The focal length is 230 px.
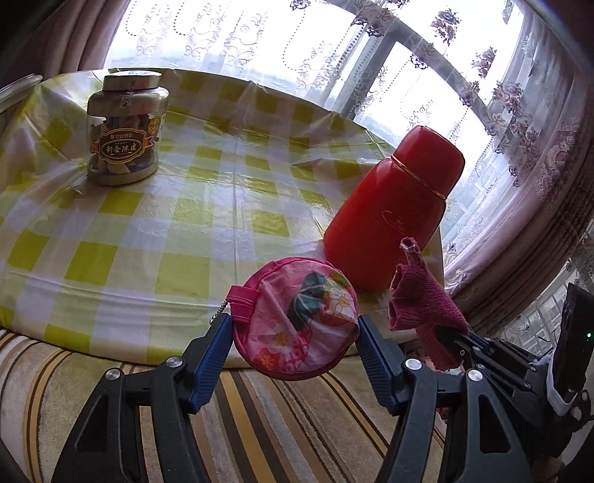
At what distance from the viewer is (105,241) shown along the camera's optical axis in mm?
197

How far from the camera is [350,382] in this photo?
18.2 cm

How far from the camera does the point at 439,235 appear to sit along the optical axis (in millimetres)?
423

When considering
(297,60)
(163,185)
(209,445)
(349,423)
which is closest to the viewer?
(209,445)

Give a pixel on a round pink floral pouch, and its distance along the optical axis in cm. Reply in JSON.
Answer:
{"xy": [297, 320], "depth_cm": 10.9}

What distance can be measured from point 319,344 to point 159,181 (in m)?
0.341

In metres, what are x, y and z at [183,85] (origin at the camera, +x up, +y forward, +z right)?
(0.433, 0.408, -0.277)

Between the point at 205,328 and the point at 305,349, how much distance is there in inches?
4.87

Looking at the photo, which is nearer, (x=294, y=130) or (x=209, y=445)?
(x=209, y=445)

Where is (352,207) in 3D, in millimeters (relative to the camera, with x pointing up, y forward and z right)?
(63, 283, 77)

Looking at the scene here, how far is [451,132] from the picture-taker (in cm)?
62.7

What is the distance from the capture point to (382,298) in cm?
31.6

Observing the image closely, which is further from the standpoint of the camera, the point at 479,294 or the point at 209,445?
the point at 479,294

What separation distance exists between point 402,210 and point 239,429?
258 mm

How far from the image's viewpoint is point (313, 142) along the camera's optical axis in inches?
22.72

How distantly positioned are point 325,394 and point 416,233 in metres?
0.201

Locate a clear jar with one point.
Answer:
(124,130)

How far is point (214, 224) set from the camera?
28.7 cm

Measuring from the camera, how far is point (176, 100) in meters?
0.416
